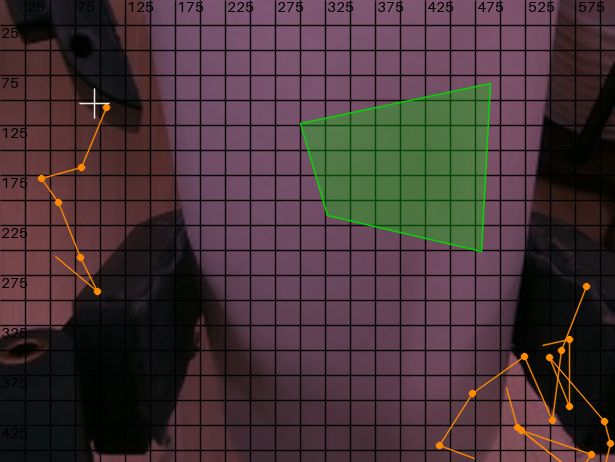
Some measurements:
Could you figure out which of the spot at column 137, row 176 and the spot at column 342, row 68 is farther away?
the spot at column 137, row 176
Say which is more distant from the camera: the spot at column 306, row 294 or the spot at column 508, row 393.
the spot at column 508, row 393
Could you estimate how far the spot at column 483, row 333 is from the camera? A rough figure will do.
approx. 3 inches
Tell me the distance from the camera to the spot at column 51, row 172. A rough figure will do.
approx. 10 inches
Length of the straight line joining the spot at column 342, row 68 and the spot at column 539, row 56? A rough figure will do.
approx. 1 inch
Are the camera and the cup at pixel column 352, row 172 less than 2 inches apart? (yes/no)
no
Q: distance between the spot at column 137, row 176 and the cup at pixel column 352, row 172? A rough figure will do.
approx. 8 inches
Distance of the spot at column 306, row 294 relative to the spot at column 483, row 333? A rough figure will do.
approx. 1 inch
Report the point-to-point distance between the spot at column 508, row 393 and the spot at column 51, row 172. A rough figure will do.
approx. 9 inches
